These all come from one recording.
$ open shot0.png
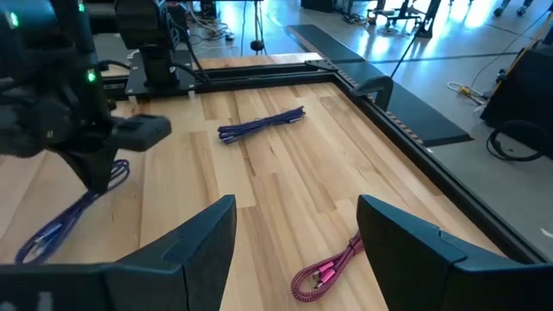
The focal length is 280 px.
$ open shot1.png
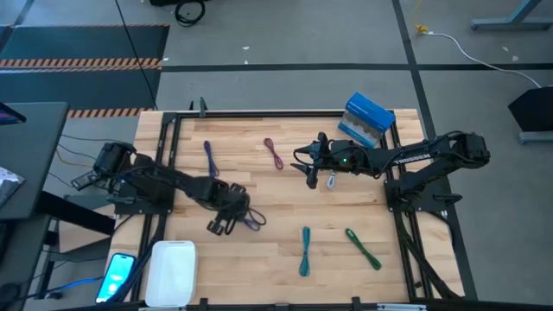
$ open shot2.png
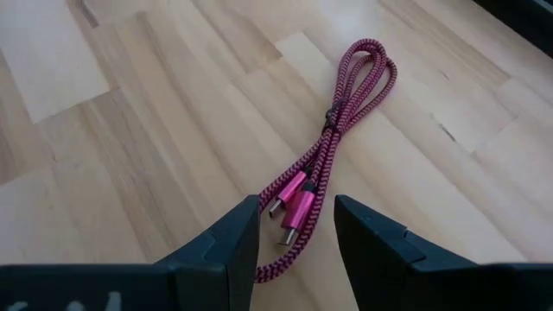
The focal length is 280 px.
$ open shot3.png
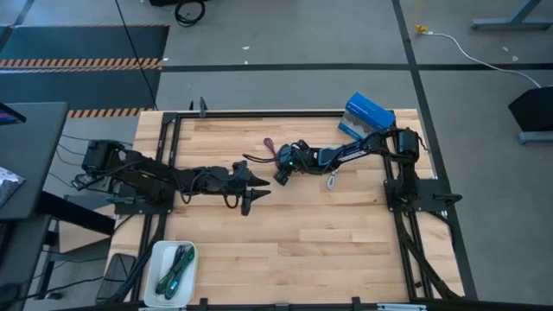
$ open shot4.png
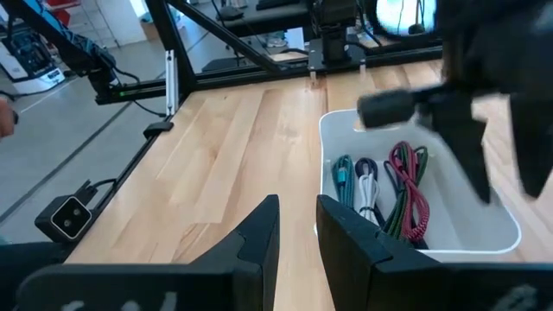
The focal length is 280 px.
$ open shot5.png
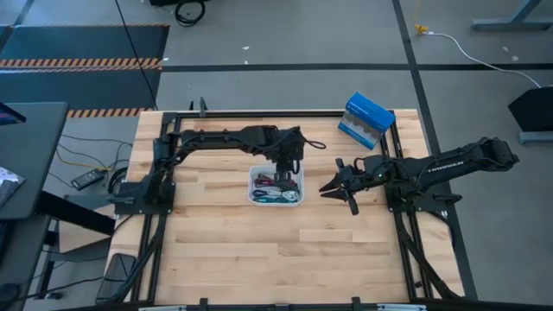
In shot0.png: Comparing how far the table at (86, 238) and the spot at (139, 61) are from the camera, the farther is the spot at (139, 61).
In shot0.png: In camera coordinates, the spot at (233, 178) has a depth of 0.38 m.
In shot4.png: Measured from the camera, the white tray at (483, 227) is 0.22 m away.
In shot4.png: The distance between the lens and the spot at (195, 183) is 0.41 m.
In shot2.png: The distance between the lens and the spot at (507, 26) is 0.20 m.
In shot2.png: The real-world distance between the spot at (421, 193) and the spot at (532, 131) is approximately 0.09 m.
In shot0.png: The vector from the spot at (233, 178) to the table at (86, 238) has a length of 0.18 m.
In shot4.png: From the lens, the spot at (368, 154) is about 0.36 m away.
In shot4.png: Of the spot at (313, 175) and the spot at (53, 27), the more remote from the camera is the spot at (53, 27).
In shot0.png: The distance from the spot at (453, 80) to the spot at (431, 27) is 1.47 m.
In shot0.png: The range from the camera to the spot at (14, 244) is 0.29 m.
